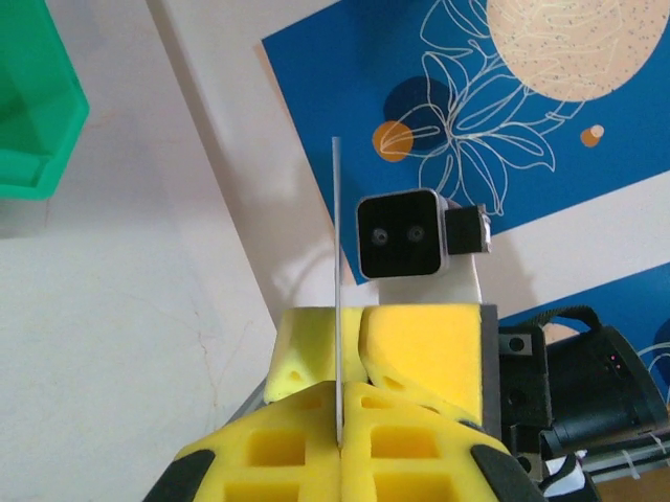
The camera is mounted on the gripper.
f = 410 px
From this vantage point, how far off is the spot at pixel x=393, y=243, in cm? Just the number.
19.8
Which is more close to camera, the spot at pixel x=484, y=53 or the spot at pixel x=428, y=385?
spot at pixel x=428, y=385
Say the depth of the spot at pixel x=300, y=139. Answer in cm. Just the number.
65.3
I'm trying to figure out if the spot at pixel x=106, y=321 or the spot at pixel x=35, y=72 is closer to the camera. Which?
spot at pixel x=35, y=72
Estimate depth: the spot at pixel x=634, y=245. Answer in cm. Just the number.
58.0
